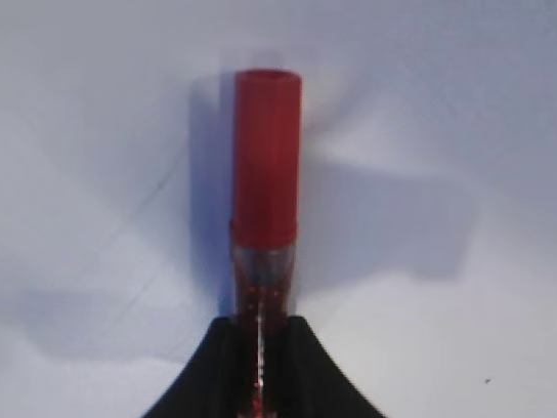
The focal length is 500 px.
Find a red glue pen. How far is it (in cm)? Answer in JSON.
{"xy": [268, 94], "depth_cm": 8.9}
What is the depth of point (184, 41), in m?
0.094
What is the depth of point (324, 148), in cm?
10.4
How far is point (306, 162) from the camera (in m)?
0.105
